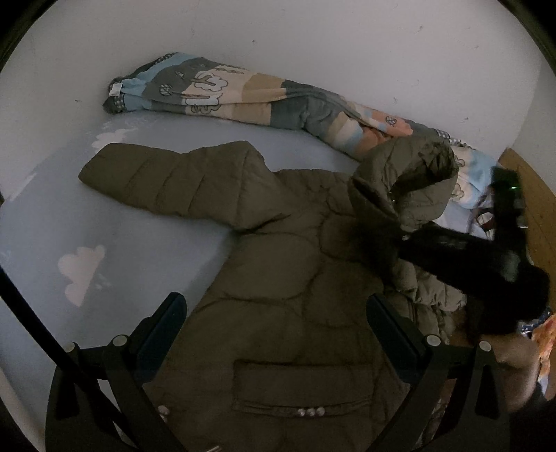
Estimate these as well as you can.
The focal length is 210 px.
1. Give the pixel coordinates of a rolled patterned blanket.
[243, 94]
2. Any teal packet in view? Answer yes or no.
no
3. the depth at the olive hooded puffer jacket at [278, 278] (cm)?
approximately 23.0 centimetres
